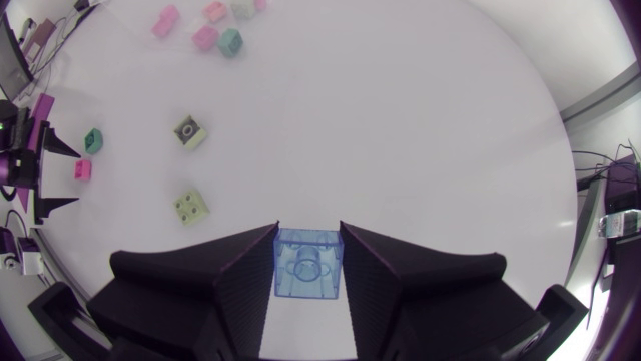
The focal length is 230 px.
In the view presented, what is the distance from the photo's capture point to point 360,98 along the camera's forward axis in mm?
279

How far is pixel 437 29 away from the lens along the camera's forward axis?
319mm

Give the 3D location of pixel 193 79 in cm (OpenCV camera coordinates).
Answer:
(-17.2, -13.0, 28.3)

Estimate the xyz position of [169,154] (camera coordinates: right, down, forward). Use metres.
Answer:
(-0.186, -0.018, 0.258)

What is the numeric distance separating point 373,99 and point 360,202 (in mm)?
132

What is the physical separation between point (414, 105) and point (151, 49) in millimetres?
455

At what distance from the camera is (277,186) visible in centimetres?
25.3

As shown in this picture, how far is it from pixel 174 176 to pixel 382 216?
25.8cm

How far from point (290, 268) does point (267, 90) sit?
0.241 metres

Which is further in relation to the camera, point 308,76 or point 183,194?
point 308,76

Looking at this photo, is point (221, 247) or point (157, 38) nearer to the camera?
point (221, 247)

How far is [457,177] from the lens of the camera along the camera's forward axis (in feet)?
0.850

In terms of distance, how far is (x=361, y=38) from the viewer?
30.3cm

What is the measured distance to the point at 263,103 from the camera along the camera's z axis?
10.81 inches

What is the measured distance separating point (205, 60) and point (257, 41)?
84mm

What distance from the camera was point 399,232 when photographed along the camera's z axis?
0.801 feet

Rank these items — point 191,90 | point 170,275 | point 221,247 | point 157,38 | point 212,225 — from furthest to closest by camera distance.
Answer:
point 157,38, point 191,90, point 212,225, point 221,247, point 170,275

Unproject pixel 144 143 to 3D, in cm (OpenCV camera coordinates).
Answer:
(-23.8, -3.6, 26.1)

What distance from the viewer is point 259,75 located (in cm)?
28.4

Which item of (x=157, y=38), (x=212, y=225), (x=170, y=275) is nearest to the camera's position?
(x=170, y=275)

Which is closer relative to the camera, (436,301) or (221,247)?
(436,301)

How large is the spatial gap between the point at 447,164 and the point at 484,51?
0.964ft

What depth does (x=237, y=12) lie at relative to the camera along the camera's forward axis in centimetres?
31.3
